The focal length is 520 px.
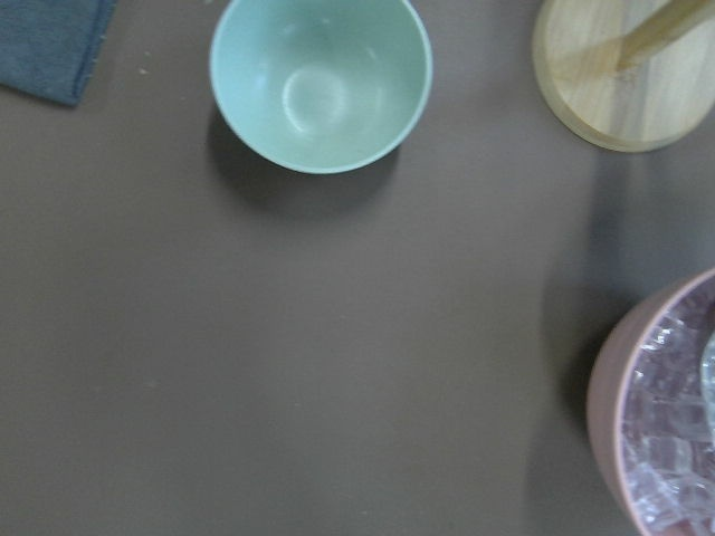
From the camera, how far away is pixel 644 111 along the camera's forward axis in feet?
1.244

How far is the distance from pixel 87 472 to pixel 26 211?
18.2 centimetres

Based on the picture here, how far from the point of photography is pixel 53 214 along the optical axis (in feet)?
1.158

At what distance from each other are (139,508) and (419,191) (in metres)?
0.291

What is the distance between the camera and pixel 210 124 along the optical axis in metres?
0.365

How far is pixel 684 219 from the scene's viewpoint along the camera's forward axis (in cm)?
38.7

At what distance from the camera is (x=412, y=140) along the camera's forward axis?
0.375 meters

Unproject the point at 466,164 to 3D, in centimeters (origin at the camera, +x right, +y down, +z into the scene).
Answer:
(7.8, -7.4, 37.7)

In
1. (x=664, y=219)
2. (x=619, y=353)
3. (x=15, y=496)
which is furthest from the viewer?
(x=664, y=219)

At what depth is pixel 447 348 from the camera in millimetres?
368

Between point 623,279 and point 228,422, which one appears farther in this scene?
point 623,279

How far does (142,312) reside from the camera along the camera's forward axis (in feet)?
1.160

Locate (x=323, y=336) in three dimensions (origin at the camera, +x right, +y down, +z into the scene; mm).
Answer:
(-25, 49, 362)

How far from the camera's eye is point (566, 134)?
38.4 cm

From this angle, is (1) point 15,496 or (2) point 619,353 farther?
(1) point 15,496

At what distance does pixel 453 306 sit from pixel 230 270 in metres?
0.159

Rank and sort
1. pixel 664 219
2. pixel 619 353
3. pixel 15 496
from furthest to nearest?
pixel 664 219 → pixel 15 496 → pixel 619 353

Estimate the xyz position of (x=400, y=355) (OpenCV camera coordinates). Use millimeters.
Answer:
(29, 63, 366)

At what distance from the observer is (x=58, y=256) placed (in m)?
0.351

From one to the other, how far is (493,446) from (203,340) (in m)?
0.216

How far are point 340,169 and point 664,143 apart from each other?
0.252 metres

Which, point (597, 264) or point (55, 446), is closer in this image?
point (55, 446)

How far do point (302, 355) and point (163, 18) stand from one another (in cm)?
25.9
